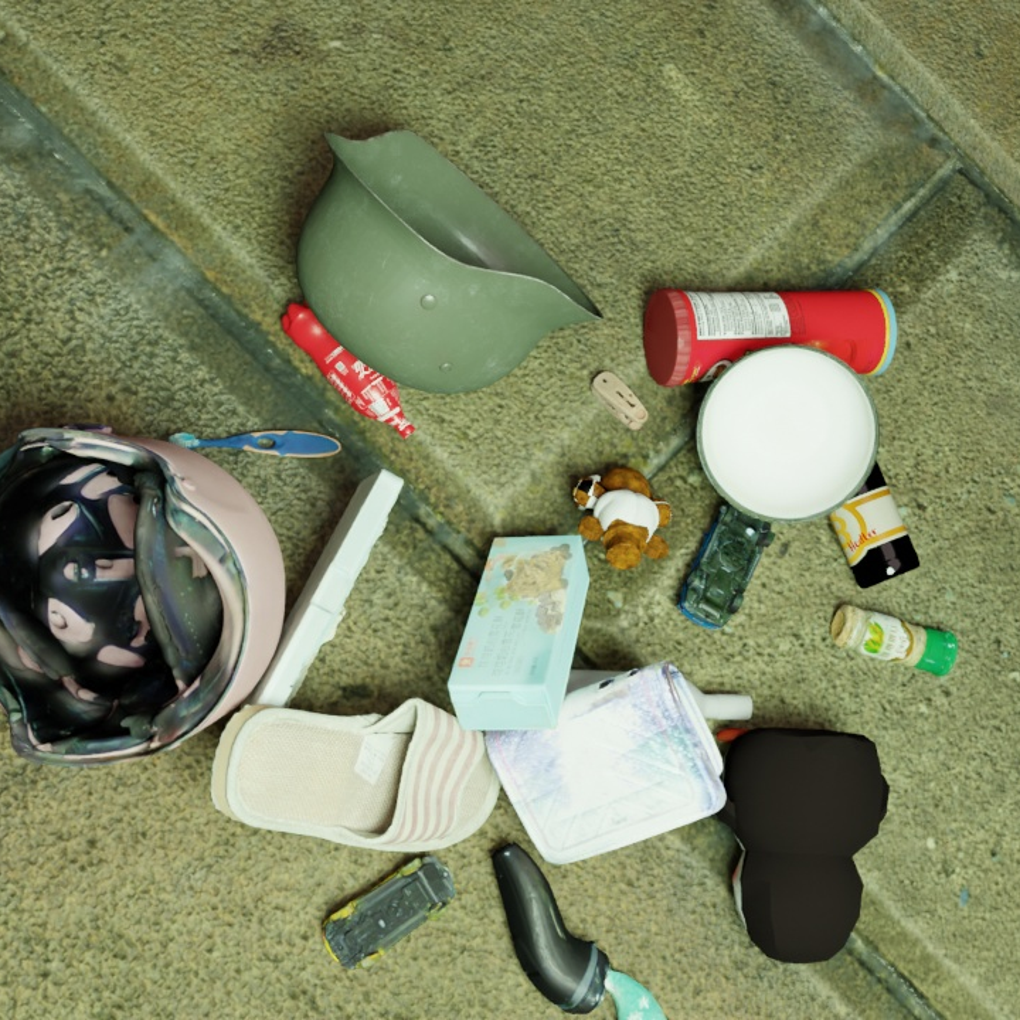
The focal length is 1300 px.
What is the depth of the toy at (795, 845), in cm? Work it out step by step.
Edge pixels: (806, 729), (806, 963)
True size across the line of sight ~ 18.7 cm
Size in the image = 963 - 729 = 234 px
Distance = focal length * true size / size in the image = 1300 * 18.7 / 234 = 103.9 cm
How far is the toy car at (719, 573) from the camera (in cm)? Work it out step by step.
Edge pixels: (750, 514), (697, 624)
True size across the line of sight ~ 10.5 cm
Size in the image = sqrt((750 - 697)**2 + (624 - 514)**2) = 122 px
Distance = focal length * true size / size in the image = 1300 * 10.5 / 122 = 111.9 cm
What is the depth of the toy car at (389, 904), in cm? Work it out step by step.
Edge pixels: (329, 952), (448, 868)
True size across the line of sight ~ 11.1 cm
Size in the image = sqrt((448 - 329)**2 + (952 - 868)**2) = 146 px
Distance = focal length * true size / size in the image = 1300 * 11.1 / 146 = 98.8 cm
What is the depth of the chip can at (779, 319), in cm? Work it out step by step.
Edge pixels: (644, 336), (896, 336)
True size across the line of sight ~ 22.7 cm
Size in the image = 896 - 644 = 252 px
Distance = focal length * true size / size in the image = 1300 * 22.7 / 252 = 117.1 cm
